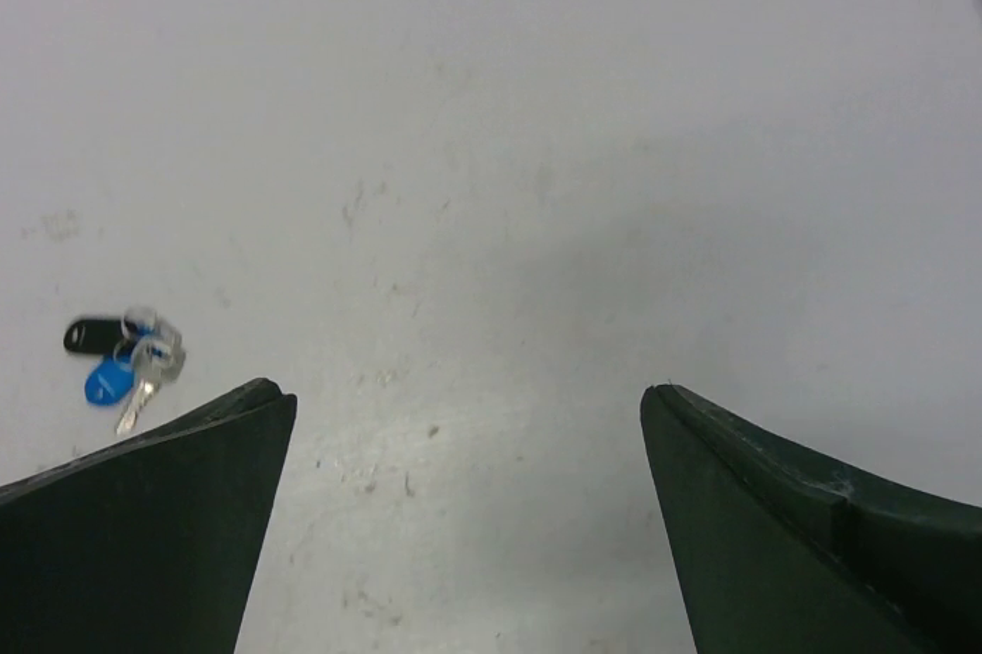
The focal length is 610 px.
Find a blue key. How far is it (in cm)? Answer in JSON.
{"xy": [109, 385], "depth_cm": 32.2}
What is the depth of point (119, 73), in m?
0.37
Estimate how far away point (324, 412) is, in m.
0.31
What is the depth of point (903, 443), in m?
0.27
